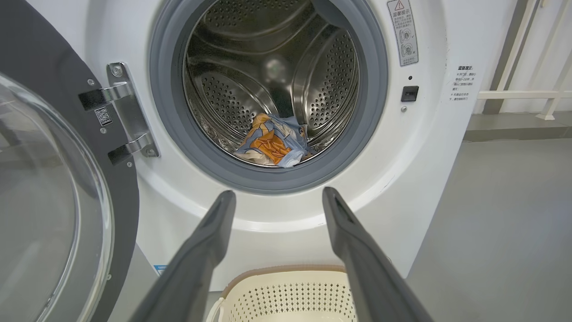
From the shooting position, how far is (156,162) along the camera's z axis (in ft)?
1.134

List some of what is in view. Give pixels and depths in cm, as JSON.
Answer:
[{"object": "drum", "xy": [272, 142], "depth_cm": 47.1}, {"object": "basket", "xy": [285, 273], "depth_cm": 43.4}, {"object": "washing machine door", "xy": [119, 214], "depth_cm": 27.7}]

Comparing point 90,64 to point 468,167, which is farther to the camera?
point 468,167

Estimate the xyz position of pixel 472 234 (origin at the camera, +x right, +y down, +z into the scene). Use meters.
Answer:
(0.558, 0.219, 0.642)

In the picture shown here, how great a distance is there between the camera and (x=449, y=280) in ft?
1.736

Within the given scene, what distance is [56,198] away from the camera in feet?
0.669

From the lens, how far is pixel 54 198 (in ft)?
0.665

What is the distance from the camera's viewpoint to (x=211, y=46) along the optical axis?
1.905 feet

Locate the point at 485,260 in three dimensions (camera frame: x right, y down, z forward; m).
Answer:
(0.530, 0.264, 0.566)

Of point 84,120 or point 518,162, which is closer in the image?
point 84,120

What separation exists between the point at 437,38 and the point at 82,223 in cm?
46.4

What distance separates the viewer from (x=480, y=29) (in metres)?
0.252

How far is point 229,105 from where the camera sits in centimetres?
67.2

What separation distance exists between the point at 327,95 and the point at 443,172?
15.57 inches

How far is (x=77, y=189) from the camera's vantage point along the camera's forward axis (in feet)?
0.726

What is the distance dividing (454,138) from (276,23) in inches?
19.26

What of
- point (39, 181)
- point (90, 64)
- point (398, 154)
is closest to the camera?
point (39, 181)

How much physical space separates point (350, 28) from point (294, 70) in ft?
1.214
